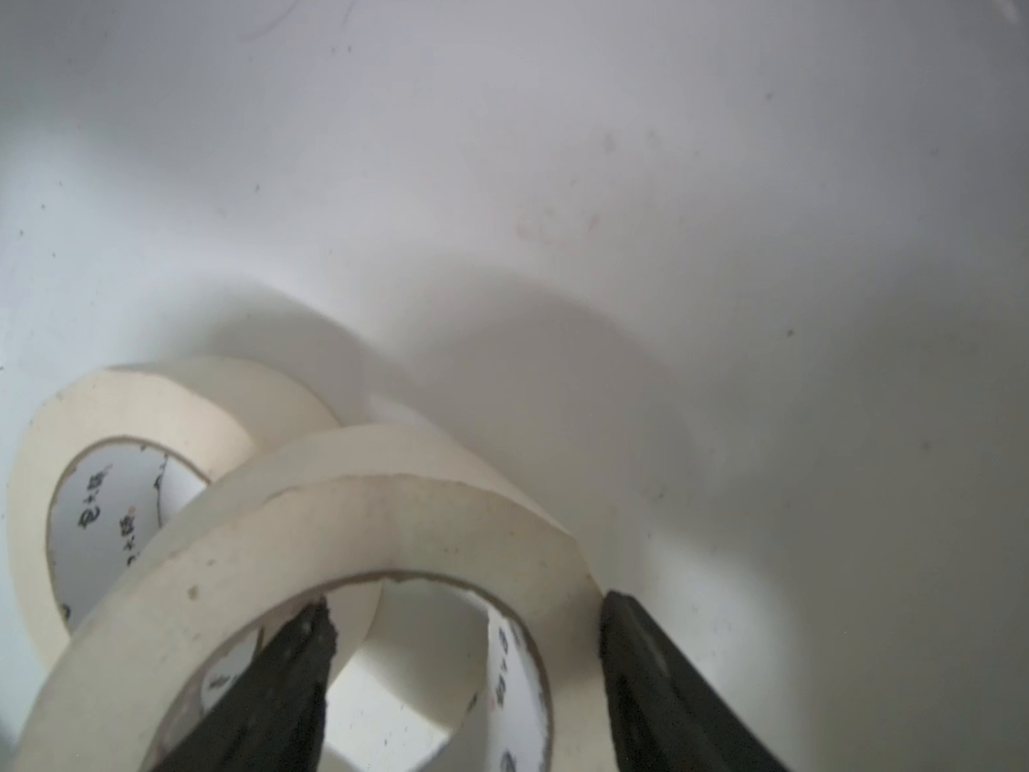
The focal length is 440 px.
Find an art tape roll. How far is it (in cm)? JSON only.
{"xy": [96, 501], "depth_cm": 14.3}
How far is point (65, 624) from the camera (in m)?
0.135
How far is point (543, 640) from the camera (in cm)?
9.0
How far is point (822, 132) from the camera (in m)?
0.102
